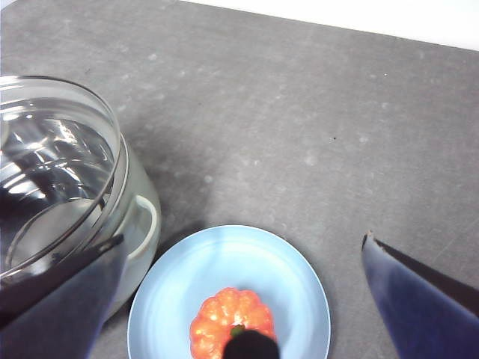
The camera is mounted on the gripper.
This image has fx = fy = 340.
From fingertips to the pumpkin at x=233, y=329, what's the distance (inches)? 7.6
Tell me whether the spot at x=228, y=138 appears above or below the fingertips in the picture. above
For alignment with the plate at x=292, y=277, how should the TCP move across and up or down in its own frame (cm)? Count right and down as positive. [+5.2, +16.3]
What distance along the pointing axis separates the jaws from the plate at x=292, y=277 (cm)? 19.2
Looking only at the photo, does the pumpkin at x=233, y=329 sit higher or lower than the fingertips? lower
